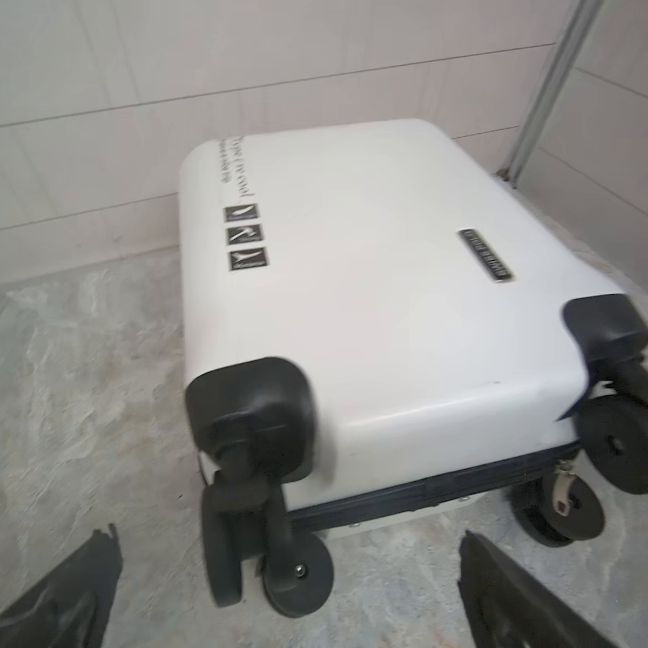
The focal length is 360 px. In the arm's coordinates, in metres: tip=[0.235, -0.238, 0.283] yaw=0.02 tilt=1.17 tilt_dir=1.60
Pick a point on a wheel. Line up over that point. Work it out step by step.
Wheel: pixel (296, 601)
Going straight down, the gripper lands at: (287, 639)
Offset right in the image ~ 0.007 m
Offset up in the image ~ 0.023 m
Image right, in the arm's axes = (cos(yaw), sin(yaw)) = (cos(0.02), sin(0.02)) = (1.000, 0.020)
Image up, in the arm's axes = (-sin(yaw), cos(yaw)) = (-0.020, 1.000)
Move = offset right * image right + offset up * image up = 0.007 * (1.000, 0.020) + 0.023 * (-0.020, 1.000) = (0.007, 0.023) m
Goal = tip + move = (0.235, -0.238) + (0.007, 0.023) = (0.242, -0.215) m
Distance to move = sqrt(0.007**2 + 0.023**2) = 0.024 m
Lined up before the move (within 0.02 m)? 0.024 >= 0.02, so no
